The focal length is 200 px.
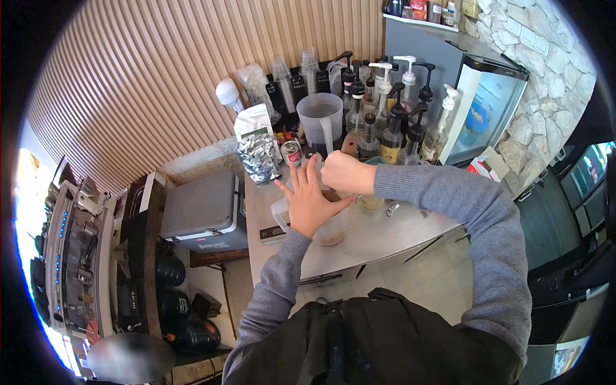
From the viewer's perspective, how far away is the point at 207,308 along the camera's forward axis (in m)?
1.15

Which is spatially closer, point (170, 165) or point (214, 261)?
point (170, 165)

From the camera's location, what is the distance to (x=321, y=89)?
0.77m

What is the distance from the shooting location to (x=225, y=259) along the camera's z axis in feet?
3.76

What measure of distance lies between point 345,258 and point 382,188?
0.54 metres

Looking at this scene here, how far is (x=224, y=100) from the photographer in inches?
24.24

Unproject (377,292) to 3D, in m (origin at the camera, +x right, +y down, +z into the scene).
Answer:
(0.152, 0.245, 0.450)

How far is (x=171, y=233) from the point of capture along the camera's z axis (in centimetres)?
79.3

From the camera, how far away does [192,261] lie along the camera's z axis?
3.810 ft

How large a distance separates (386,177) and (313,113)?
486 millimetres

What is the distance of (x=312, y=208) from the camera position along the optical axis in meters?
0.38

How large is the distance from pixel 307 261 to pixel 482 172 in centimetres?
72.4

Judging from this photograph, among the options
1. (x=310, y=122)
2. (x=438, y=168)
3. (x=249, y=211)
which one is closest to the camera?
(x=438, y=168)

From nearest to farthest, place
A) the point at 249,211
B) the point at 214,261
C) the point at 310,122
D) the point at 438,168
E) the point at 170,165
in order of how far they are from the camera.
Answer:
the point at 438,168 < the point at 310,122 < the point at 249,211 < the point at 170,165 < the point at 214,261

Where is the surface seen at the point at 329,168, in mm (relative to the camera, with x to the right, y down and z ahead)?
(20, -54, 375)

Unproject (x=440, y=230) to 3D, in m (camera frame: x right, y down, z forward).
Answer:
(0.469, 0.130, 0.650)

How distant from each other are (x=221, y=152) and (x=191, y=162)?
21.7cm

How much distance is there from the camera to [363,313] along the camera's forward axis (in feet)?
0.99

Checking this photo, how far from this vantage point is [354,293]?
1.40 metres

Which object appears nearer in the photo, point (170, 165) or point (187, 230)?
point (187, 230)

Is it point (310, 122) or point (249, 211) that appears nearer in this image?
point (310, 122)

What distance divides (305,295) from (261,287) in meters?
1.13

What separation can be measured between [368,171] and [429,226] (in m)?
0.49
